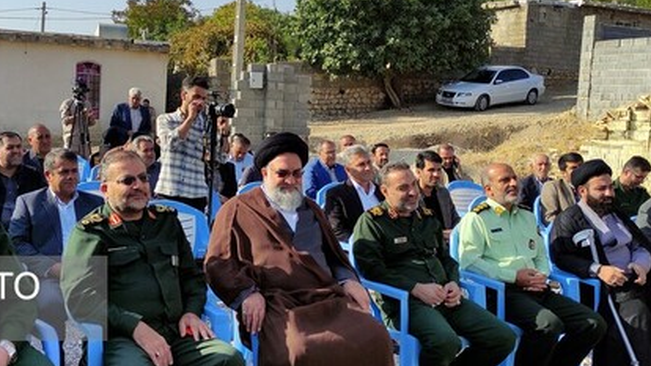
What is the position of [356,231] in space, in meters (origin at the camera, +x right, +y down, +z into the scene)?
(0.17, 0.27, 4.14)

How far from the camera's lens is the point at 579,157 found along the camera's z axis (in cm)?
643

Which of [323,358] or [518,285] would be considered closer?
[323,358]

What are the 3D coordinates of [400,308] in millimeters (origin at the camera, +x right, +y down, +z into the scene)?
(385, 655, 3918)

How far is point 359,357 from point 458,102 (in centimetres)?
1785

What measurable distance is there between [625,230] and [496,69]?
16877 millimetres

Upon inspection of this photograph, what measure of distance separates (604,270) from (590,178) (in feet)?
1.95

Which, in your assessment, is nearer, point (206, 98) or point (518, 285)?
point (518, 285)

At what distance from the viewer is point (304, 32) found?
67.7ft

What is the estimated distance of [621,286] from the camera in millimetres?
4504

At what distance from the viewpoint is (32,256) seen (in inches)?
153

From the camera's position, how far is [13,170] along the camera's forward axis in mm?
4622

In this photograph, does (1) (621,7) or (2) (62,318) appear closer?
(2) (62,318)

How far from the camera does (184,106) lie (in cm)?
544

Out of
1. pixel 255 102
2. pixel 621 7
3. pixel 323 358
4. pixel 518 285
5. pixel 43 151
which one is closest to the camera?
pixel 323 358

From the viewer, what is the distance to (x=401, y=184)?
4107 mm

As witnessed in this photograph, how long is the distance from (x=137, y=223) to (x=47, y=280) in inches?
33.3

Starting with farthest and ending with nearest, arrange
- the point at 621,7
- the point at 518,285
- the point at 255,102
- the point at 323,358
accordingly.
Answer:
the point at 621,7, the point at 255,102, the point at 518,285, the point at 323,358

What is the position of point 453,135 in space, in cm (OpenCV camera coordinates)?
(287, -107, 1693)

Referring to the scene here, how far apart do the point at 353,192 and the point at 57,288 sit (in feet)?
7.23

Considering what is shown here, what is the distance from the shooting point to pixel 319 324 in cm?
336

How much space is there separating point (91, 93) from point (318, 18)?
6.52 metres

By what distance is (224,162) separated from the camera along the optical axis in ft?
23.1
